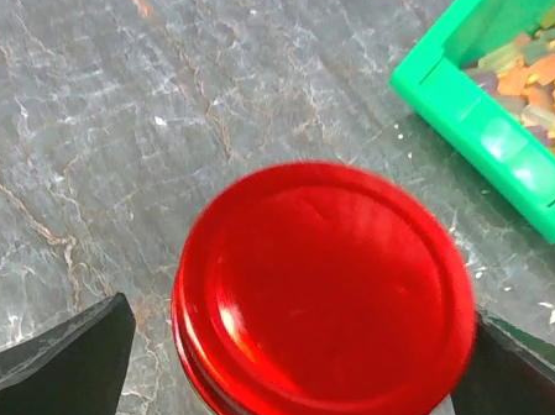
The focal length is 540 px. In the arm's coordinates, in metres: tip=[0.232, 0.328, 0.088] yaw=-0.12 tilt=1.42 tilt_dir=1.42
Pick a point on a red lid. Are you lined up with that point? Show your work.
Red lid: at (324, 304)
Going straight down, the gripper lands at: (284, 305)
Gap right in the image ≈ 0.000 m
Gap up in the image ≈ -0.017 m
Image right, in the arm's axes = (cos(yaw), sin(yaw)) = (cos(-0.12), sin(-0.12)) = (0.993, -0.120)
Image up, in the arm's axes = (-sin(yaw), cos(yaw)) = (0.120, 0.993)
Move = gap right * image right + gap up * image up = 0.000 * (0.993, -0.120) + (-0.017) * (0.120, 0.993) = (-0.002, -0.017) m
Target = tip + move = (0.232, 0.328) + (-0.002, -0.017) = (0.230, 0.311) m
Length of the move = sqrt((-0.002)^2 + (-0.017)^2) = 0.017 m
Lined up (within 0.02 m)? 0.017 < 0.02, so yes
